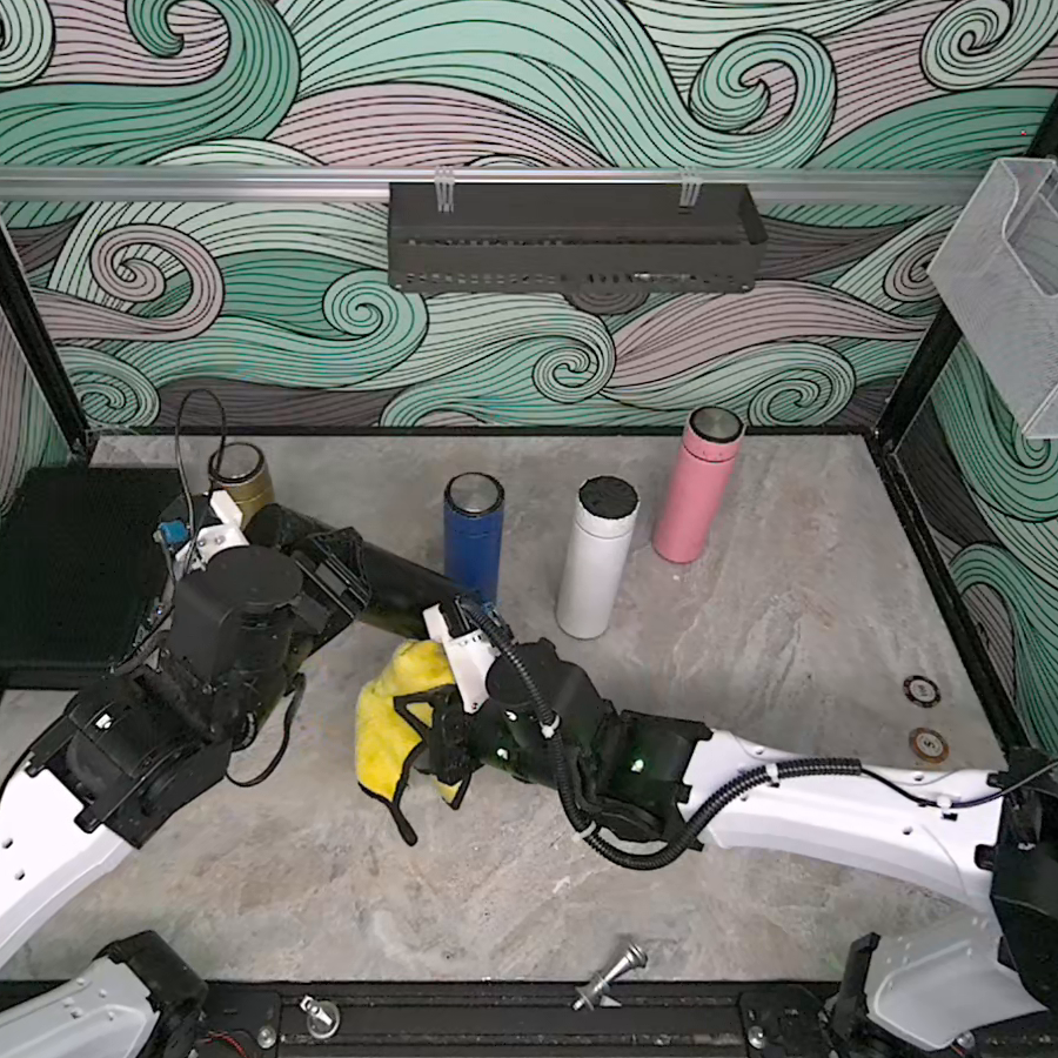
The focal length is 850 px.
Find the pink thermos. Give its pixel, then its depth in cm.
(696, 489), 99.7 cm
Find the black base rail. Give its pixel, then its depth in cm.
(263, 1039), 74.3 cm
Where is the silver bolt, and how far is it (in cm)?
(634, 957), 77.1 cm
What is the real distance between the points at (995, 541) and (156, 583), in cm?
102.5
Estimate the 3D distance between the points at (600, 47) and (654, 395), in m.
0.498
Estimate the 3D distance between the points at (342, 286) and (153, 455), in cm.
37.3
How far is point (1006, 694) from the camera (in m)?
1.027
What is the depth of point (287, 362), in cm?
120.9
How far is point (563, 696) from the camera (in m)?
0.577
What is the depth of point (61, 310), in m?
1.122
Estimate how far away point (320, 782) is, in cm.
90.3
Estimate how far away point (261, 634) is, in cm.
49.1
